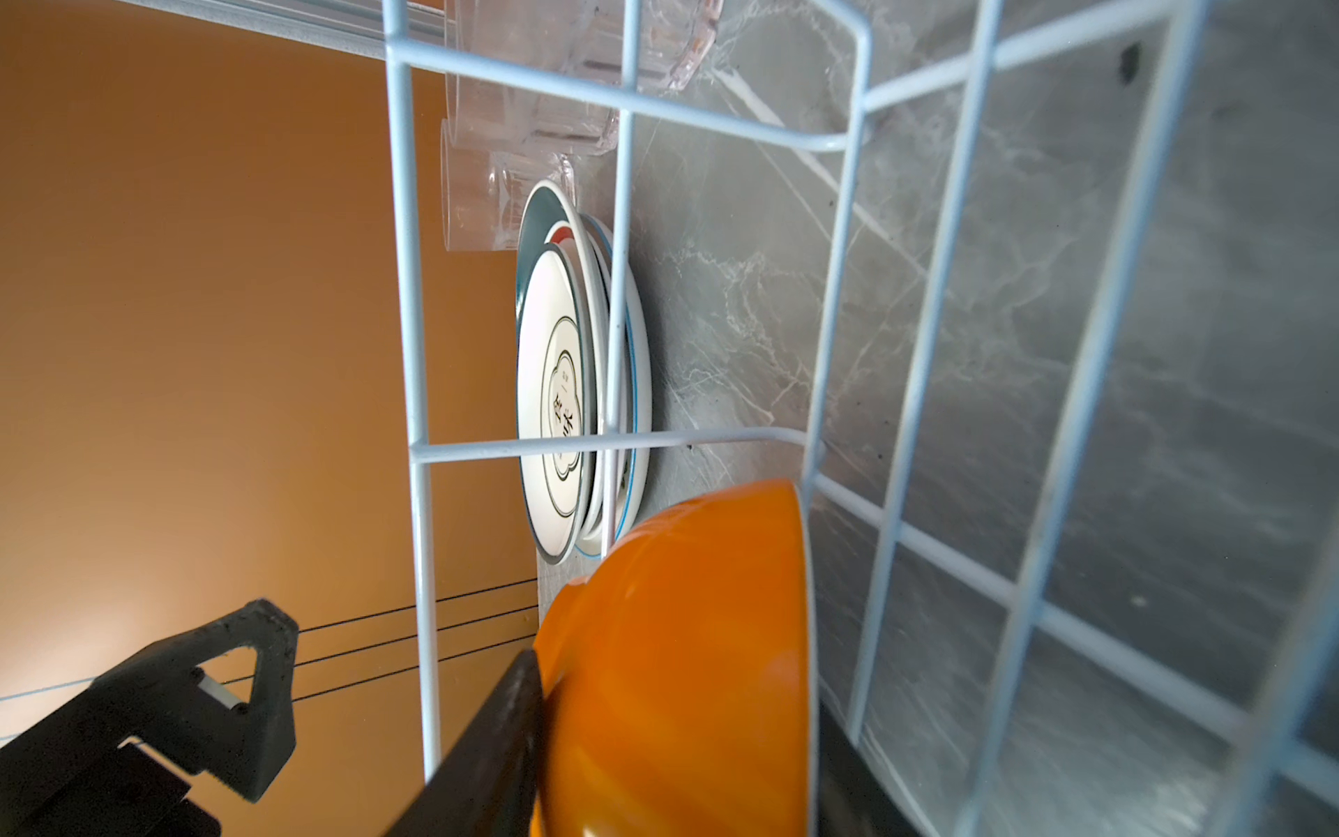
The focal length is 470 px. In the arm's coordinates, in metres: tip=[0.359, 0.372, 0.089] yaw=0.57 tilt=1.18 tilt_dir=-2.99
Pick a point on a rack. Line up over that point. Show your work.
Rack: at (1151, 678)
Spot straight below the gripper: (896, 597)
Offset right in the image ≈ 0.048 m
Offset up in the image ≈ 0.007 m, ignoring height (the point only appears below the landing spot because of the viewpoint)
Image right, in the arm's axes = (cos(yaw), sin(yaw)) = (cos(0.57), sin(0.57)) = (0.842, 0.540)
Image up, in the arm's axes = (-sin(yaw), cos(yaw)) = (-0.540, 0.842)
Move = offset right × image right + offset up × image up = 0.048 × (0.842, 0.540) + 0.007 × (-0.540, 0.842) = (0.037, 0.032) m
Goal = tip + move = (0.359, 0.372) + (0.037, 0.032) = (0.396, 0.404) m
Length of the move = √(0.037² + 0.032²) = 0.049 m
Lined up before the move (within 0.02 m)? 0.049 ≥ 0.02, so no
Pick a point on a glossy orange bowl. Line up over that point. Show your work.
Glossy orange bowl: at (648, 782)
Spot straight below the gripper: (896, 597)
Offset right in the image ≈ 0.025 m, ignoring height (the point only appears left of the landing spot because of the viewpoint)
Offset up in the image ≈ 0.002 m
Image right, in the arm's axes = (cos(yaw), sin(yaw)) = (cos(0.57), sin(0.57)) = (0.842, 0.540)
Image up, in the arm's axes = (-sin(yaw), cos(yaw)) = (-0.540, 0.842)
Move = offset right × image right + offset up × image up = 0.025 × (0.842, 0.540) + 0.002 × (-0.540, 0.842) = (0.020, 0.015) m
Goal = tip + move = (0.359, 0.372) + (0.020, 0.015) = (0.379, 0.387) m
Length of the move = √(0.020² + 0.015²) = 0.025 m
Lined up before the move (within 0.02 m)? 0.025 ≥ 0.02, so no
